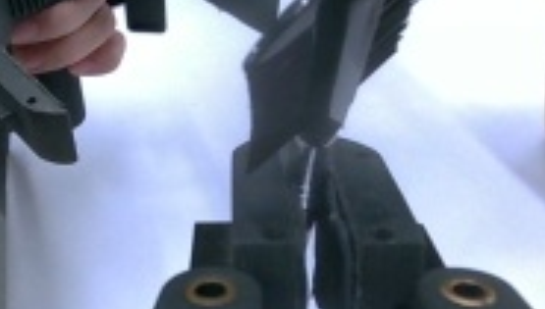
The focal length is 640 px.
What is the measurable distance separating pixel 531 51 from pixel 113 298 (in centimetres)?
28.3

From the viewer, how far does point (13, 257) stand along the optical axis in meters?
0.359

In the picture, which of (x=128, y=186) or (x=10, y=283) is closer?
(x=10, y=283)

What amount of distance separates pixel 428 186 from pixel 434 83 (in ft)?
0.275

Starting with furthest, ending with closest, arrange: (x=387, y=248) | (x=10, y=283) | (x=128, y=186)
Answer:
(x=128, y=186) > (x=10, y=283) > (x=387, y=248)

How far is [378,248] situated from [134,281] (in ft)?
0.889

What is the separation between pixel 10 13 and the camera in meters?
0.234

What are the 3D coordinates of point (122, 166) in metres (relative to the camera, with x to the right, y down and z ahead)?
(-0.094, 0.007, 0.398)

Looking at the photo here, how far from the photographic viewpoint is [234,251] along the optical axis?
8.1cm

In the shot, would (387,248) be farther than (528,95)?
No

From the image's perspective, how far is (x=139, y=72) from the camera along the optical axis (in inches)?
18.55

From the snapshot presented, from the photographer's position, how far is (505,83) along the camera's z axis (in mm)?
377

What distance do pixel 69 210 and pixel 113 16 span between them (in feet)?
0.462

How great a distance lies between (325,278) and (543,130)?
290 millimetres

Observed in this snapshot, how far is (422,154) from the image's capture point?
1.154ft

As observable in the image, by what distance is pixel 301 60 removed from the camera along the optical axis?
0.245 feet

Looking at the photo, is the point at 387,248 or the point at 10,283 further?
the point at 10,283

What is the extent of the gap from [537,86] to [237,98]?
0.182 metres

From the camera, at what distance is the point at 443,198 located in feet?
1.071

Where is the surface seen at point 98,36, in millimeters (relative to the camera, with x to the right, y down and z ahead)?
(-78, -53, 282)

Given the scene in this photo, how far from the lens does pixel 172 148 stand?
398mm

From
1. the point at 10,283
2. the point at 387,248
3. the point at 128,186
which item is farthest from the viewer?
the point at 128,186

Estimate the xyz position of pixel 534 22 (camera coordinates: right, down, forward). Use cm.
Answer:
(16.6, -8.5, 41.3)
